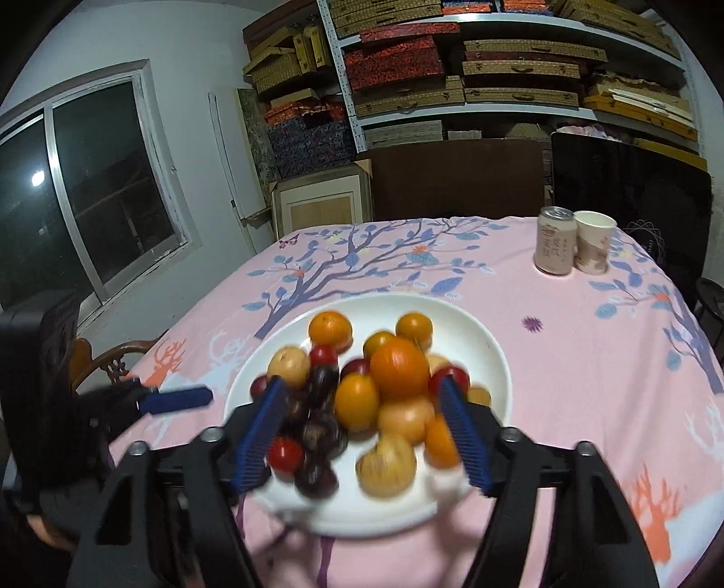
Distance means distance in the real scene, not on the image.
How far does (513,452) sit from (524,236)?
49.3 cm

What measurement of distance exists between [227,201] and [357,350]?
4.720 ft

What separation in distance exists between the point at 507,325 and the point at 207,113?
1.680m

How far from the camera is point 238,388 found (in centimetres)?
25.2

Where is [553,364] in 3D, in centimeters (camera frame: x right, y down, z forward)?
(18.8, 5.6, 22.7)

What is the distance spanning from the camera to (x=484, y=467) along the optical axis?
65mm

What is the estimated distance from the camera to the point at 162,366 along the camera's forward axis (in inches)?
13.60

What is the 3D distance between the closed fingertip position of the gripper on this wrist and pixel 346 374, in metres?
0.106

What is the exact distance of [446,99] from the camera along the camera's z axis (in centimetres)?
93.3

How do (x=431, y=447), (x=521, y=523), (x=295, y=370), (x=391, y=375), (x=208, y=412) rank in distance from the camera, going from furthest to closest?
(x=208, y=412) > (x=295, y=370) > (x=391, y=375) > (x=431, y=447) > (x=521, y=523)

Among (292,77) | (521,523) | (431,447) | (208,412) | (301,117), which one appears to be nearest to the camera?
(521,523)

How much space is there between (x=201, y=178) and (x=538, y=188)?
163.7 cm

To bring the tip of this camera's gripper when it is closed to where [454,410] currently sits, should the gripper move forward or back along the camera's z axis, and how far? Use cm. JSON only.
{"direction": "back", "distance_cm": 3.3}

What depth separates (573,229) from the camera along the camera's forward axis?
11.65 inches

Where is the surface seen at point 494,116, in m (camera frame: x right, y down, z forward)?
(0.599, -0.886, 0.953)

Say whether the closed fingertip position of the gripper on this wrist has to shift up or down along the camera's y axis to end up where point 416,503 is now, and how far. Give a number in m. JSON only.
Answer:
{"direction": "down", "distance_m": 0.089}

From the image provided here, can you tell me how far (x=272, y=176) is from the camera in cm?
156.4

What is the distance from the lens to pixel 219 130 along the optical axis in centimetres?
115.9

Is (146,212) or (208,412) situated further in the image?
(146,212)

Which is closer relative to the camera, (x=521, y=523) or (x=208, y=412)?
(x=521, y=523)

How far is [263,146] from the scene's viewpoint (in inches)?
57.02

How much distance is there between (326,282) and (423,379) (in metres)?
0.296

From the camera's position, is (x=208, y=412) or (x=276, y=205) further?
(x=276, y=205)

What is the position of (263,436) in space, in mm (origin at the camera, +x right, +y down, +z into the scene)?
(-37, 47, 89)

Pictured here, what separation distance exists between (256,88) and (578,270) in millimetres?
1888

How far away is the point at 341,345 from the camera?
290mm

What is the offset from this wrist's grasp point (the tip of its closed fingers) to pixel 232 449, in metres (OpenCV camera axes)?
(-0.043, 0.009, -0.055)
